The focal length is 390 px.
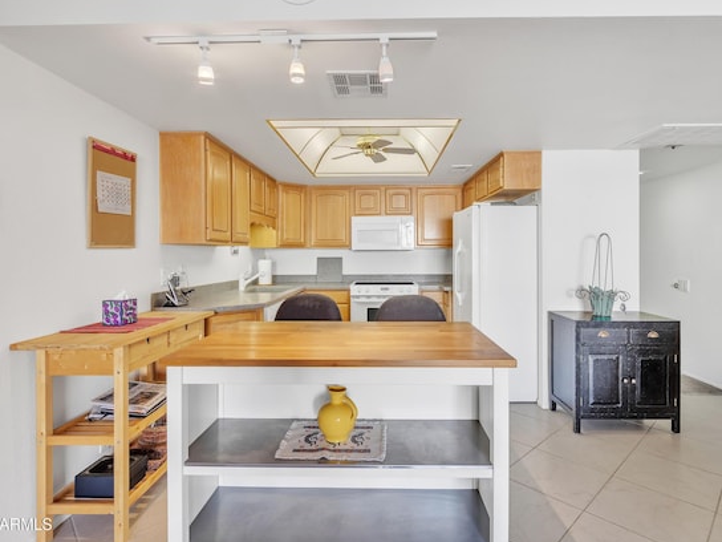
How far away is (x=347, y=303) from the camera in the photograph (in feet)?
15.7

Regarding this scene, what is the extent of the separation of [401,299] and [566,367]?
5.28 feet

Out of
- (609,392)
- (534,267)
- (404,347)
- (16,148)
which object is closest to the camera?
(404,347)

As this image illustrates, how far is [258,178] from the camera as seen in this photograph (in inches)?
162

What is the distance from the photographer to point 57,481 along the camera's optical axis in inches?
81.8

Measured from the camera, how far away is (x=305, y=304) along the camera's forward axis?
8.31 feet

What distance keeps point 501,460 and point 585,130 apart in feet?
8.09

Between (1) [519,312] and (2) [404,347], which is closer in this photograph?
(2) [404,347]

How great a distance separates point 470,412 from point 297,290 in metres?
3.07

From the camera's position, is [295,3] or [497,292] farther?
[497,292]

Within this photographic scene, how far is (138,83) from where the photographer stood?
2098 millimetres

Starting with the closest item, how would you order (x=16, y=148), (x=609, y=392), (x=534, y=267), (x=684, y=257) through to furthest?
(x=16, y=148) < (x=609, y=392) < (x=534, y=267) < (x=684, y=257)

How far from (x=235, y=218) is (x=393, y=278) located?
7.96ft

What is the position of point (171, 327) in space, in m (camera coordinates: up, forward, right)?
(-0.32, 2.32, -1.08)

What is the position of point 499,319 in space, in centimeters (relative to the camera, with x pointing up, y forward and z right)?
(-43, 339, 123)

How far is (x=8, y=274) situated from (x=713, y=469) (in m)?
3.88

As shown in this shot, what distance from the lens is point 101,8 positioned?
5.05 ft

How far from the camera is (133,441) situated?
238 cm

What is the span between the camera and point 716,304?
370 centimetres

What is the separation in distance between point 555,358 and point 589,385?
402 millimetres

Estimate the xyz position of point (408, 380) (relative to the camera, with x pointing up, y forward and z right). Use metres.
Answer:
(-0.36, 1.28, 0.16)

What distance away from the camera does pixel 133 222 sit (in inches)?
104

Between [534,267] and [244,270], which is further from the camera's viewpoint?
[244,270]
